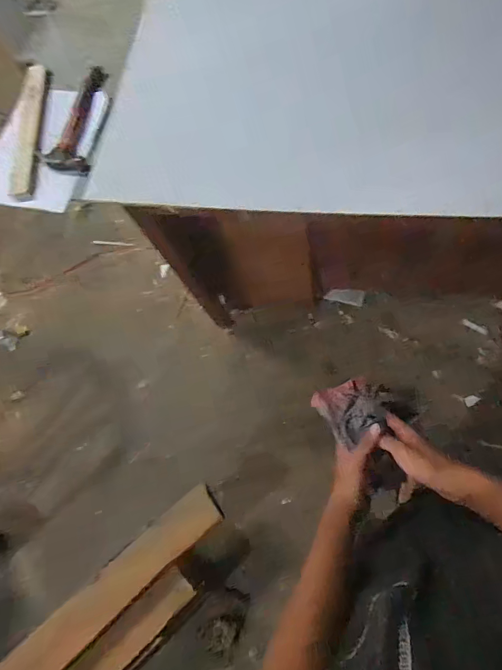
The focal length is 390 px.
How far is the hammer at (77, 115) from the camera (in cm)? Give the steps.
Edge pixels: (93, 66), (71, 173)
Real size across the view ≈ 22.4 cm
Size in pixels = √((93 − 71)² + (173 − 66)²) = 109 px
Distance from the camera = focal length × real size ÷ size in pixels = 390 × 22.4 ÷ 109 = 80.1 cm
